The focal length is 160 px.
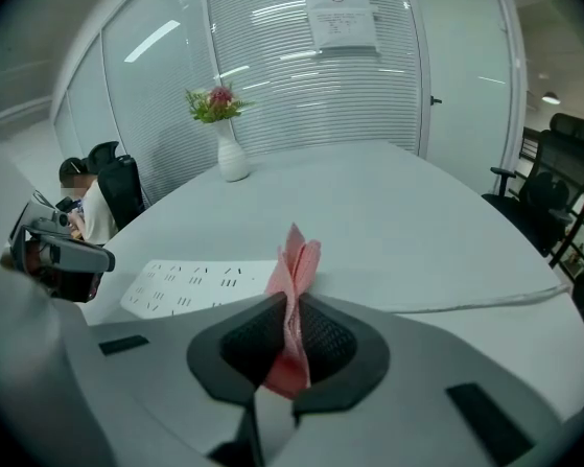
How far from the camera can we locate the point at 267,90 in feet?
2.119

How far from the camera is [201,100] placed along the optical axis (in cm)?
33.4

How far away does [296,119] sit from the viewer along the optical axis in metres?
0.732

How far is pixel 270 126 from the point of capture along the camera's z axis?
2.526 feet

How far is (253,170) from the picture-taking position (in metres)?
0.578

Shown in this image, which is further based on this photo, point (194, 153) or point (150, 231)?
point (194, 153)

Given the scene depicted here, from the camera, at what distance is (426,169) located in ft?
1.096

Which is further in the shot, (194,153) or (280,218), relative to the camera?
(194,153)

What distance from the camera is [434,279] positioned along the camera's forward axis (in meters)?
0.132

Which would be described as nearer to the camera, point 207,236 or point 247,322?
point 247,322

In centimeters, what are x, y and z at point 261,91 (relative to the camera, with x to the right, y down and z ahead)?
(-16.9, -76.2, 65.2)

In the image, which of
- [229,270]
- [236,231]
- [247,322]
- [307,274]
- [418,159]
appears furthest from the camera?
[418,159]

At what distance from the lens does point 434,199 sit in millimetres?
232

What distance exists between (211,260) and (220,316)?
0.553 ft

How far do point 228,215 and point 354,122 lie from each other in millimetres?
831

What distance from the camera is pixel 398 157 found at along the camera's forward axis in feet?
1.444

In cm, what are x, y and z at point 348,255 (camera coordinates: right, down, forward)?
(6.8, 2.7, 18.5)

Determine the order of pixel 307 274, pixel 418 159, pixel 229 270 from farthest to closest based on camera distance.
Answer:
pixel 418 159 → pixel 229 270 → pixel 307 274

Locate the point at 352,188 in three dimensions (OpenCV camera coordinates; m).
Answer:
(0.129, -0.095, 0.314)

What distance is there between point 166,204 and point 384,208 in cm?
66.5

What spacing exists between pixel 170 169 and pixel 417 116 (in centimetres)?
174.6

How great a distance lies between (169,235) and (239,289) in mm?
276

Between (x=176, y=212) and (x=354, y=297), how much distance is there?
48.8cm
